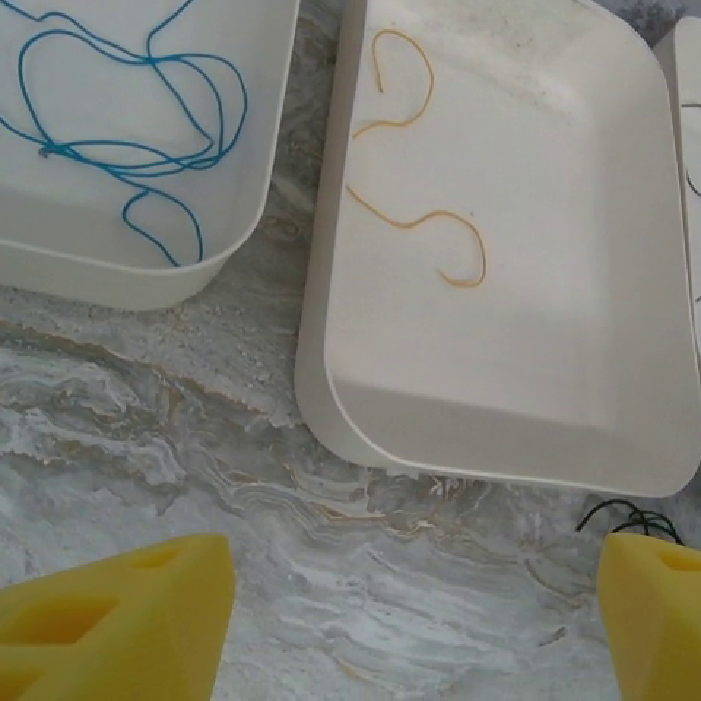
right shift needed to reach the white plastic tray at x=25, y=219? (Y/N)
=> N
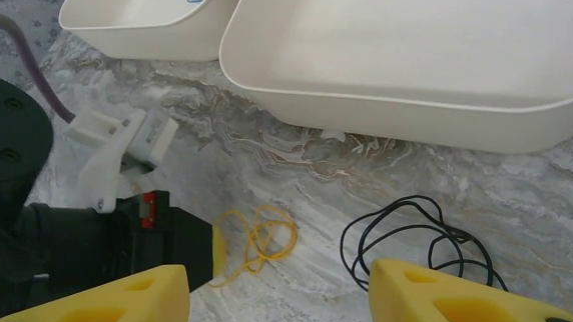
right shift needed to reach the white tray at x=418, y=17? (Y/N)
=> Y
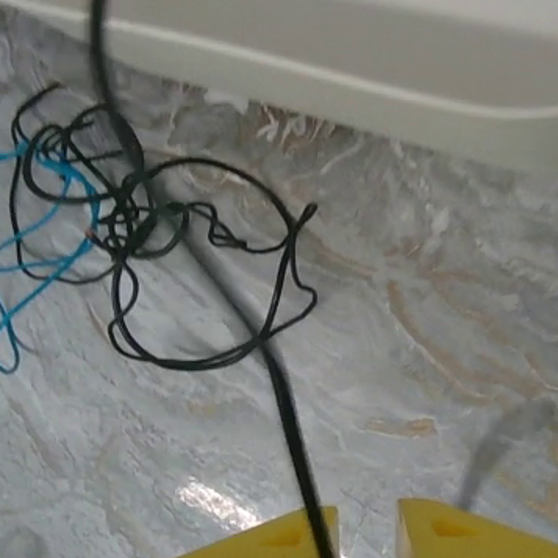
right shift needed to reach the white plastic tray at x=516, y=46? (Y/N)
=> Y
